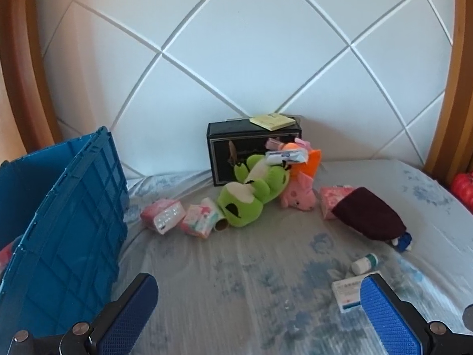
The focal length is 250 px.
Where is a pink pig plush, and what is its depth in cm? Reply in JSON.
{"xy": [299, 194], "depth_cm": 67.8}
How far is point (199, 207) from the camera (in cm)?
61.3
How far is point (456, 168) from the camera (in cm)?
84.7
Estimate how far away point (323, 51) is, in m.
0.669
